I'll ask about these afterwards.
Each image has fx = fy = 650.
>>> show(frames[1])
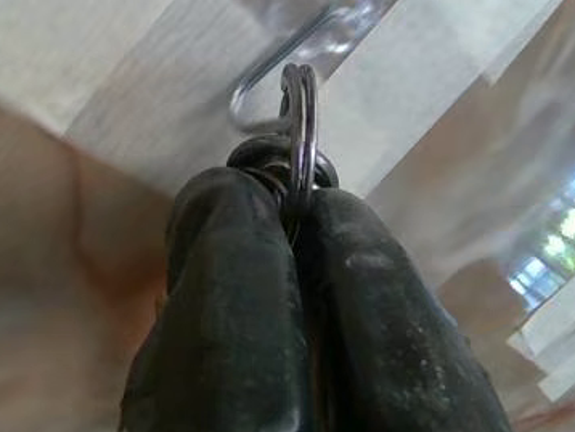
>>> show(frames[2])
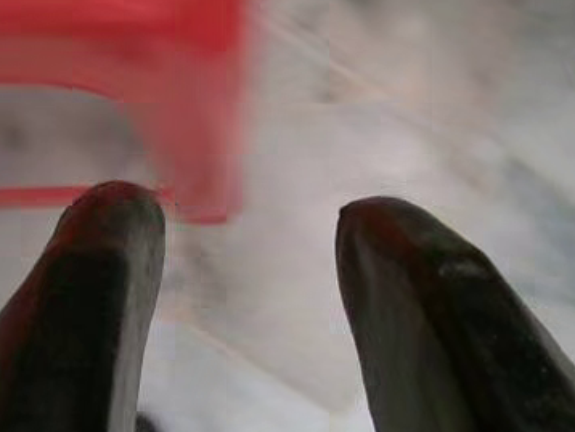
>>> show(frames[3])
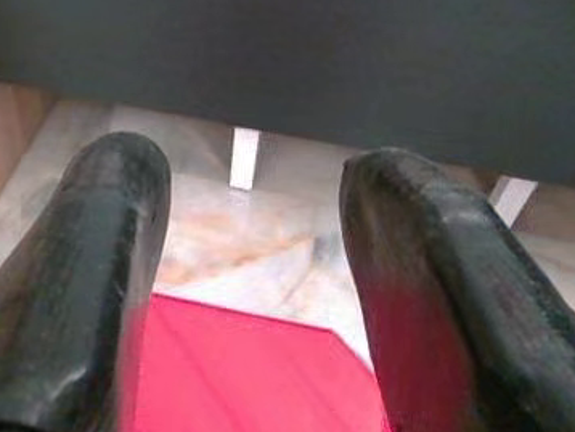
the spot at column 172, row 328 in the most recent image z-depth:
0.400 meters.
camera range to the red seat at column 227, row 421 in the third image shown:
0.369 meters.
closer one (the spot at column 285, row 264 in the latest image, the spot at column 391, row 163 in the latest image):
The spot at column 391, row 163 in the latest image.
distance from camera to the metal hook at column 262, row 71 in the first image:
0.110 meters.
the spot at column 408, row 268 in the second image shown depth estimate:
0.078 meters.
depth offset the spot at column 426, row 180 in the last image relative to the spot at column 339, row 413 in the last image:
-0.303 meters.
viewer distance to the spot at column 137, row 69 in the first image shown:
0.099 meters.
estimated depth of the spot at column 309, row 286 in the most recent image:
1.010 meters.
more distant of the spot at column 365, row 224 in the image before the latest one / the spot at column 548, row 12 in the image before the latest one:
The spot at column 548, row 12 in the image before the latest one.
